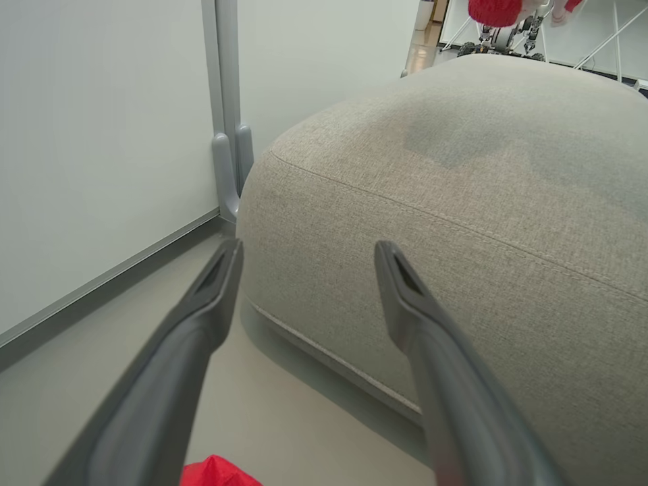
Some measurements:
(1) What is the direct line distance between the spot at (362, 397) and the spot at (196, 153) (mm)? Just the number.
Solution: 493
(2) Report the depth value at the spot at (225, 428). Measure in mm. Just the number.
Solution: 429
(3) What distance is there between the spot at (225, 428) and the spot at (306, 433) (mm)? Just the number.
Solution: 108
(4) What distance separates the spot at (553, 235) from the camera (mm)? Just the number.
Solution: 271
